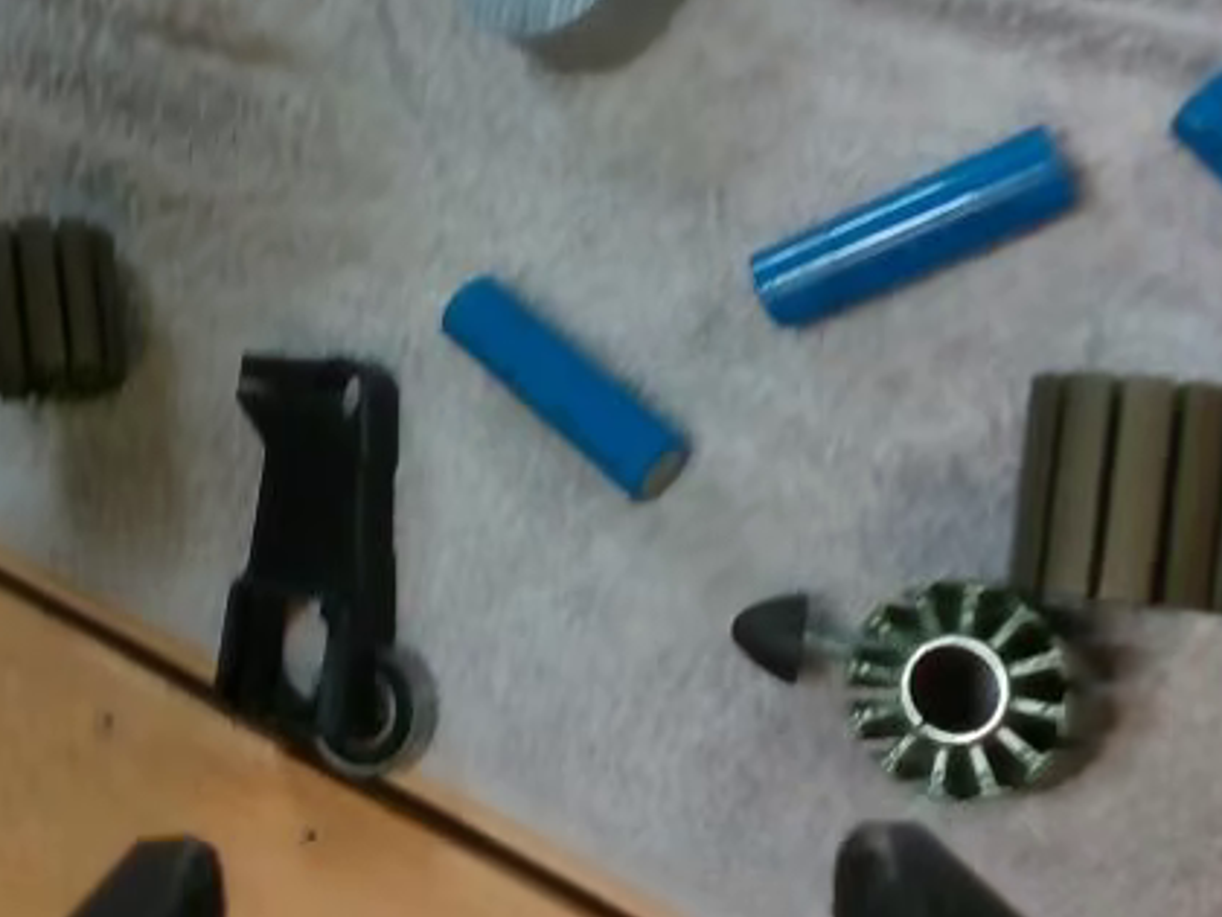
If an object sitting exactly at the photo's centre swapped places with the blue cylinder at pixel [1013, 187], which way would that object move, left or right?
right
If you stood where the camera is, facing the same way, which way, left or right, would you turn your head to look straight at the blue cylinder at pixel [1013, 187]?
right
